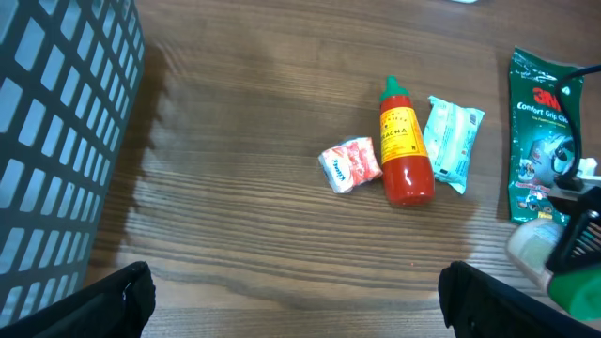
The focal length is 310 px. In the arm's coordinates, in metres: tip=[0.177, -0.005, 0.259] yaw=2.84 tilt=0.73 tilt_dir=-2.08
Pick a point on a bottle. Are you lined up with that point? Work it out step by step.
Bottle: pixel (406, 161)
Where the gripper would land, going straight down: (256, 255)
Error right in the image ~ 0.170 m
Error up in the image ~ 0.113 m
Image right, in the arm's axes = (cos(yaw), sin(yaw)) = (cos(2.84), sin(2.84)) = (-0.955, 0.297)
Image up, in the arm's axes = (-sin(yaw), cos(yaw)) = (-0.297, -0.955)
Move = error right * image right + error up * image up = 0.170 * (-0.955, 0.297) + 0.113 * (-0.297, -0.955) = (-0.196, -0.057) m
Goal = tip + move = (0.177, -0.005) + (-0.196, -0.057) = (-0.019, -0.062) m
Length of the move = sqrt((-0.196)**2 + (-0.057)**2) = 0.204 m
Lined up (within 0.02 m)? 0.204 >= 0.02, so no
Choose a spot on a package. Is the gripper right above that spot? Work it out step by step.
Package: pixel (454, 121)
Where the gripper would land, going straight down: (256, 255)
Error right in the image ~ 0.258 m
Error up in the image ~ 0.180 m
Image right, in the arm's axes = (cos(yaw), sin(yaw)) = (cos(2.84), sin(2.84)) = (-0.955, 0.297)
Image up, in the arm's axes = (-sin(yaw), cos(yaw)) = (-0.297, -0.955)
Move = error right * image right + error up * image up = 0.258 * (-0.955, 0.297) + 0.180 * (-0.297, -0.955) = (-0.300, -0.095) m
Goal = tip + move = (0.177, -0.005) + (-0.300, -0.095) = (-0.123, -0.100) m
Length of the move = sqrt((-0.300)**2 + (-0.095)**2) = 0.315 m
Lined up (within 0.02 m)? 0.315 >= 0.02, so no
